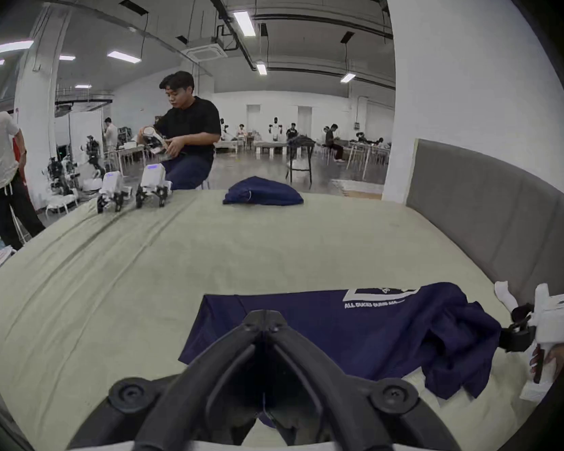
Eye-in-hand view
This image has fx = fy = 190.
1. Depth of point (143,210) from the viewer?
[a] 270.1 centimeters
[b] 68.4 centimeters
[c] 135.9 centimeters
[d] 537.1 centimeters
b
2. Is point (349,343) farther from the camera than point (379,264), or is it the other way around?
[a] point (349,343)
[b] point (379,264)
b
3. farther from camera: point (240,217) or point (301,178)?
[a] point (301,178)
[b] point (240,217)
a
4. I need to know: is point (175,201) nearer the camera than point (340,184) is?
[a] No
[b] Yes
b
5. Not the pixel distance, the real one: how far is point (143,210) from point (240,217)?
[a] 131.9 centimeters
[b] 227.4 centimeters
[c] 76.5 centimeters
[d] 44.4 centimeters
d
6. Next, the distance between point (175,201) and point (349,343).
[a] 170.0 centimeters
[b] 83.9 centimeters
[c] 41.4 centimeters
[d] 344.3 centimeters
b
